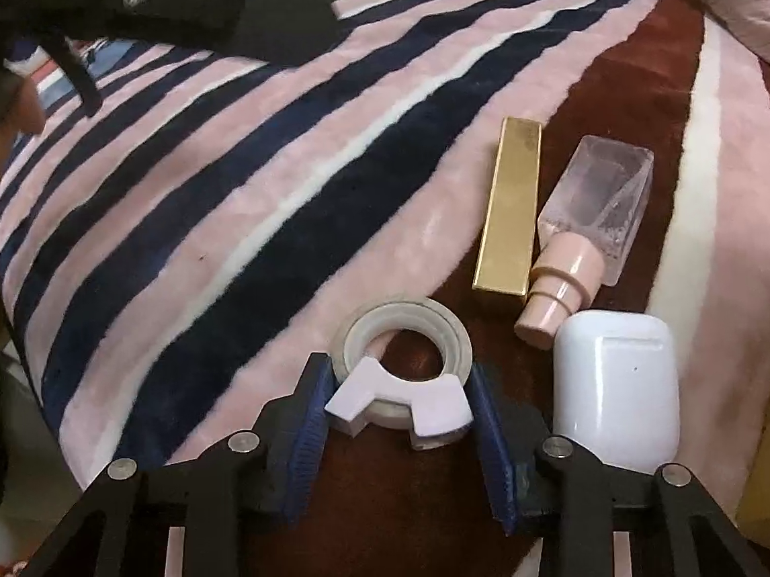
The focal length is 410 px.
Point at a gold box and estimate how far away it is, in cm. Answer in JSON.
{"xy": [509, 207], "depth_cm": 14.7}
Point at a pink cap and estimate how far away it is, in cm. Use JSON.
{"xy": [570, 266], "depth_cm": 12.6}
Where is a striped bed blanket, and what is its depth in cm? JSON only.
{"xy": [234, 180], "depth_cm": 18.8}
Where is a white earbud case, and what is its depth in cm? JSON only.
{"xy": [618, 381], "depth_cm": 10.0}
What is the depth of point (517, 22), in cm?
29.0
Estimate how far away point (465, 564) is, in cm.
9.0
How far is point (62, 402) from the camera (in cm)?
12.5
